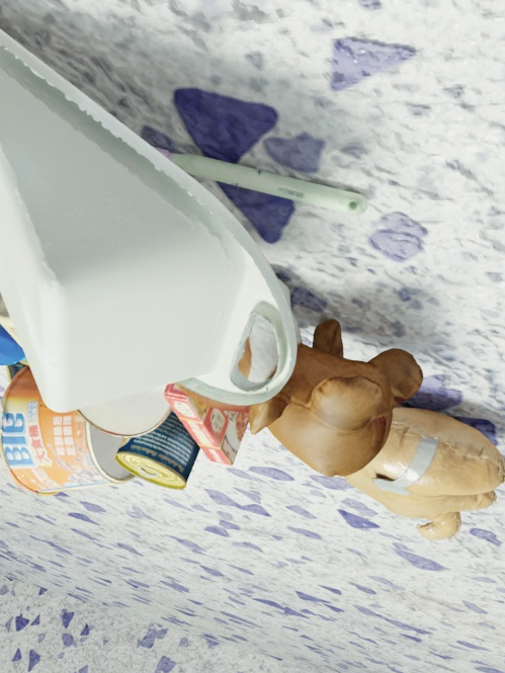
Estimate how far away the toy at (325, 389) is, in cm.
69.3
